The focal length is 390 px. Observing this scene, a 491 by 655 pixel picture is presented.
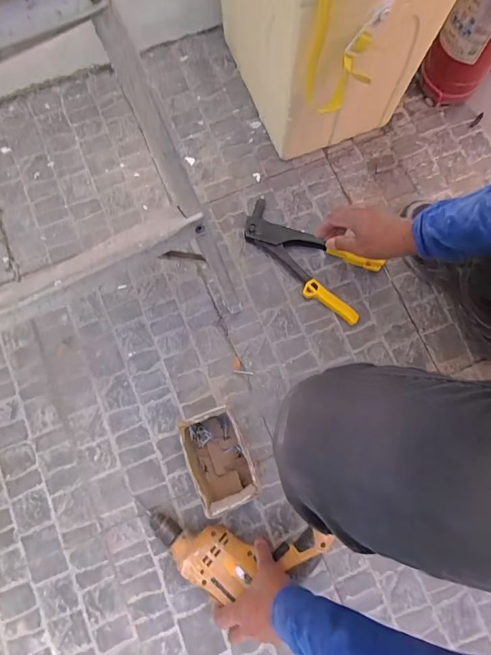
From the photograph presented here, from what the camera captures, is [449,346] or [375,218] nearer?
[375,218]

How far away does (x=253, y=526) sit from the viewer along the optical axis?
61.5cm

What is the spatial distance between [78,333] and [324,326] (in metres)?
0.416

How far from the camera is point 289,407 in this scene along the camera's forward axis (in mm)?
339

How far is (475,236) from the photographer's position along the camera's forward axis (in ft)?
1.357

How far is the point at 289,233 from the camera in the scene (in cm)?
67.5

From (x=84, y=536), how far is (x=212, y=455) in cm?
23.2

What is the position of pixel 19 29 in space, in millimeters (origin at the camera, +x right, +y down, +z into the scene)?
(-147, -193, 254)

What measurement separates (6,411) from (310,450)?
55.8 centimetres

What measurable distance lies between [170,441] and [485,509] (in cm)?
47.0

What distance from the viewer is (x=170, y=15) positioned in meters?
0.725

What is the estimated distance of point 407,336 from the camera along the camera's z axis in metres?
0.672

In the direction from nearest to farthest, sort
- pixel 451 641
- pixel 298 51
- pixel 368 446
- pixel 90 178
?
pixel 368 446, pixel 298 51, pixel 451 641, pixel 90 178

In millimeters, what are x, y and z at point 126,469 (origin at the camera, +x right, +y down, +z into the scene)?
(-191, 228, 627)

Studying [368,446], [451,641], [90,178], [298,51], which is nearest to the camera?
[368,446]

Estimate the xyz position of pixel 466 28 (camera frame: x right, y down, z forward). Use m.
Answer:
(0.344, -0.465, 0.609)

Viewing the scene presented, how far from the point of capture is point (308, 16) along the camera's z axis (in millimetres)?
433

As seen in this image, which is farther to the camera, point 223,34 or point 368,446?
point 223,34

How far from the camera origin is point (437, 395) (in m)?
0.326

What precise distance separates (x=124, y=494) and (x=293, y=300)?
0.420 meters

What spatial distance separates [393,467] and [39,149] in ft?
2.605

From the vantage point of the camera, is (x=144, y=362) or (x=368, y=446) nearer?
(x=368, y=446)

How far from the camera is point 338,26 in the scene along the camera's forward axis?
47.5cm
